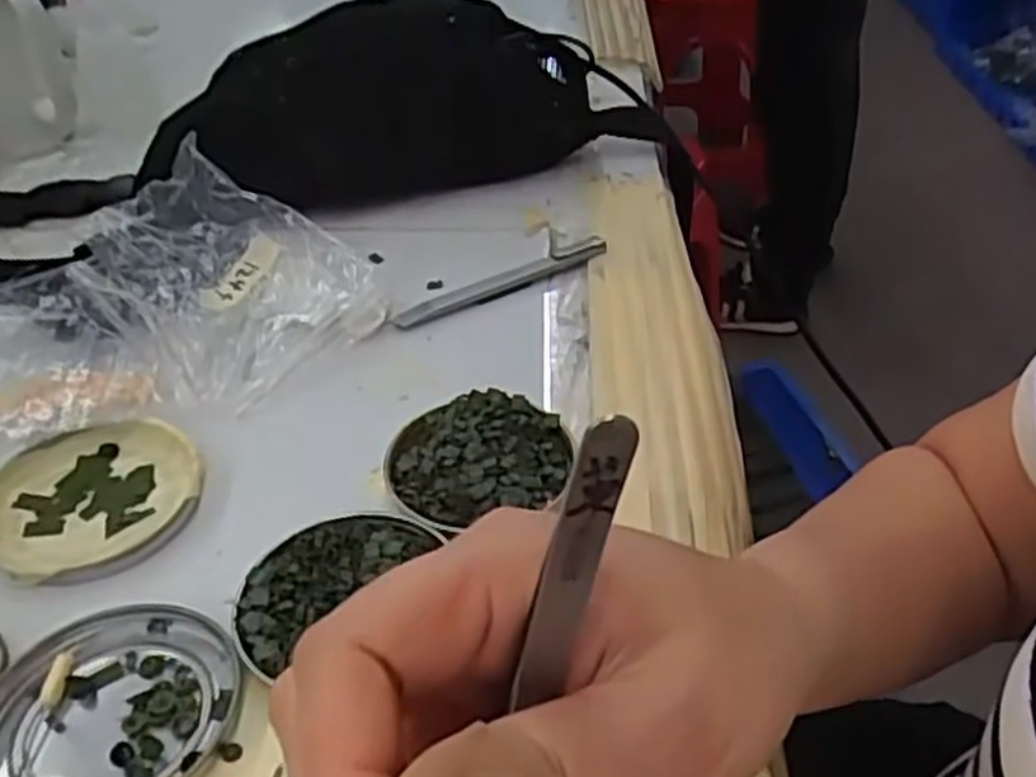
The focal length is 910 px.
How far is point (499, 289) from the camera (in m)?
0.486
